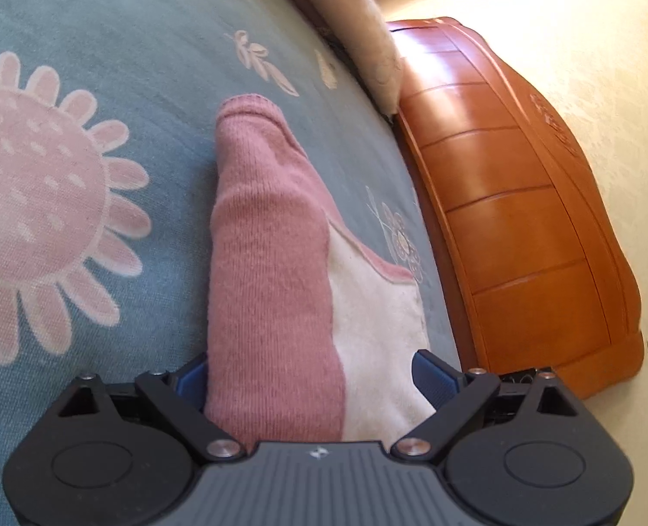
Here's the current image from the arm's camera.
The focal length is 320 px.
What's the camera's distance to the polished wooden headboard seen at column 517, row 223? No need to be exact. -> Somewhere near 81 centimeters.
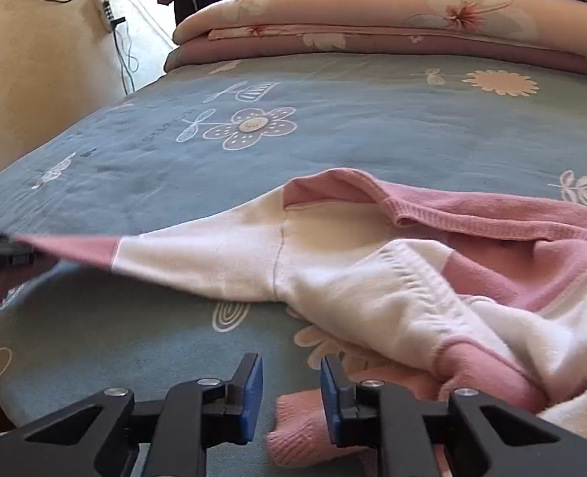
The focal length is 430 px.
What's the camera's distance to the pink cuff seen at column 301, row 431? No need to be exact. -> Somewhere near 24 centimeters.
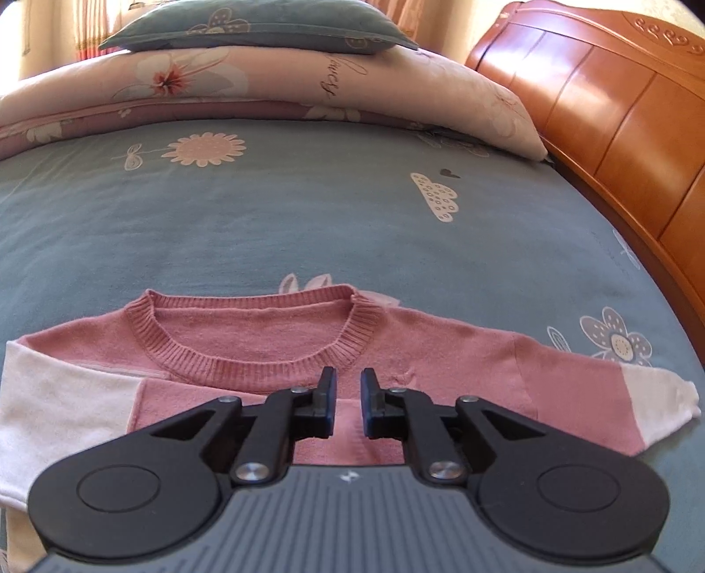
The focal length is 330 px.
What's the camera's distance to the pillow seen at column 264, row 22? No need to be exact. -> Somewhere near 49 centimeters.
